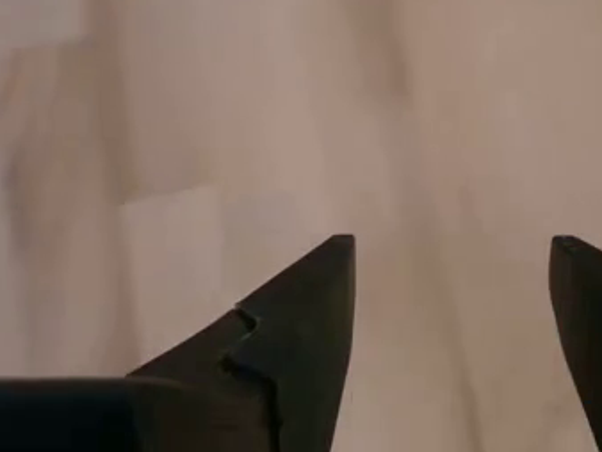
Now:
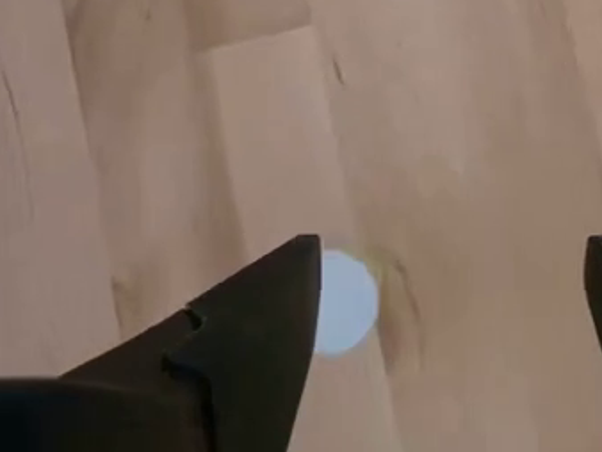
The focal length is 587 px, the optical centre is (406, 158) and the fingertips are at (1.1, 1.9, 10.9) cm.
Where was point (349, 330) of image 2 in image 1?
out of view
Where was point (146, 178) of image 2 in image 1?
[66, 313]
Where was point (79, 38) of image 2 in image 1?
[15, 195]
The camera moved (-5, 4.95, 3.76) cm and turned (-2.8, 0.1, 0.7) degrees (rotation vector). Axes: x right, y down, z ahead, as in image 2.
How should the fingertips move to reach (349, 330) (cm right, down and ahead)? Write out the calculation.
In image 1: out of view, so can't triangulate
Depth ≈ 15.0 cm
Right of the camera = (x - centre x) × depth / focal length = (349 - 406) × 15.0 / 587 = -1.5 cm
Down from the camera = (y - centre y) × depth / focal length = (330 - 158) × 15.0 / 587 = 4.4 cm
From the fingertips = (right, down, depth) - fingertips = (-1.5, 4.4, 15.0) - (1.1, 1.9, 10.9) = (-2.6, 2.5, 4.1) cm
Between the fingers? no
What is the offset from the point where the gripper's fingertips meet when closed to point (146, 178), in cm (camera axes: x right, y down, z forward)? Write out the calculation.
In image 1: (66, 313)
Lens distortion: small
With the camera's turn undone = (66, 313) rotated by (2.8, -0.1, -0.7) degrees = (70, 287)
Disparity in y = 287 - 178 = 109 px
Pixels from centre = 287 - 158 = 129 px
Depth = (focal length × move down - pixels from centre × move ahead) / disparity = (587 × 4.95 - 129 × 3.76) / 109 = (2905.65 - 485.04) / 109 = 2420.61 / 109 = 22.2 cm
Right of the camera = (x - centre x) × depth / focal length = (146 - 406) × 22.2 / 587 = -9.8 cm
Down from the camera = (y - centre y) × depth / focal length = (178 - 158) × 22.2 / 587 = 0.8 cm
From the fingertips = (right, down, depth) - fingertips = (-9.8, 0.8, 22.2) - (1.1, 1.9, 10.9) = (-10.9, -1.1, 11.3) cm
Between the fingers? no
